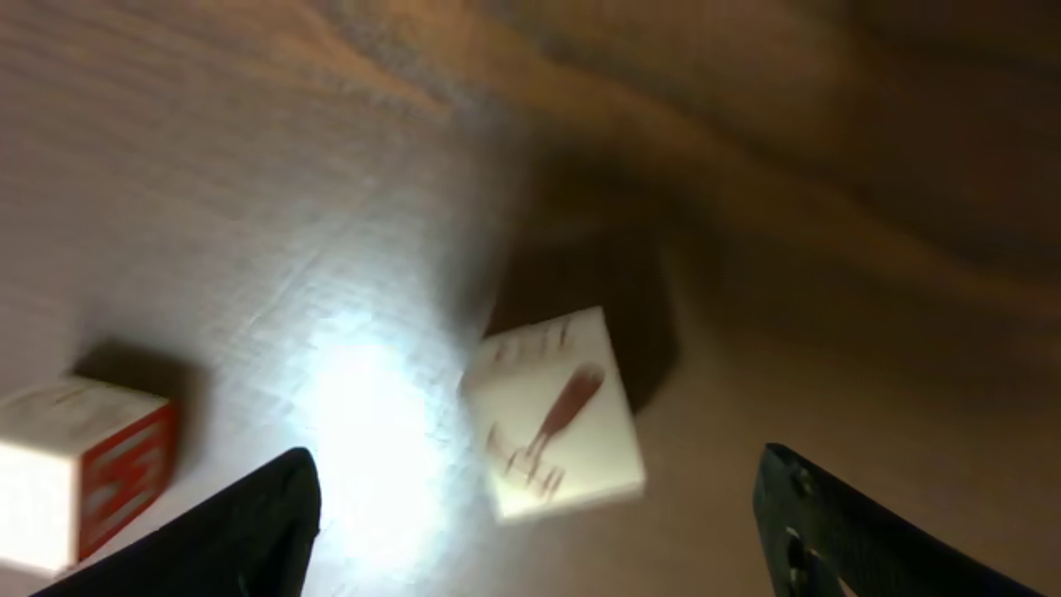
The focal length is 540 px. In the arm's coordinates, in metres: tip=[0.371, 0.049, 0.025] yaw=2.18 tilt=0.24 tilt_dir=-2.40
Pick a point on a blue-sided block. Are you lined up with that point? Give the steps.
Blue-sided block: pixel (552, 430)
Spot straight below the gripper: (526, 469)
Gap right in the picture: about 0.005 m
Gap up in the picture: about 0.009 m
Picture right, in the arm's axes = (cos(yaw), sin(yaw)) = (cos(2.18), sin(2.18)) = (-0.572, 0.820)
Picture up, in the arm's axes = (-sin(yaw), cos(yaw)) = (-0.820, -0.572)
Move = gap right * picture right + gap up * picture up = 0.005 * (-0.572, 0.820) + 0.009 * (-0.820, -0.572) = (-0.010, -0.001) m
New position = tip + move = (0.371, 0.049) + (-0.010, -0.001) = (0.361, 0.048) m
Distance to move = sqrt((-0.010)^2 + (-0.001)^2) = 0.010 m
Lined up (within 0.02 m)? 0.010 < 0.02, so yes
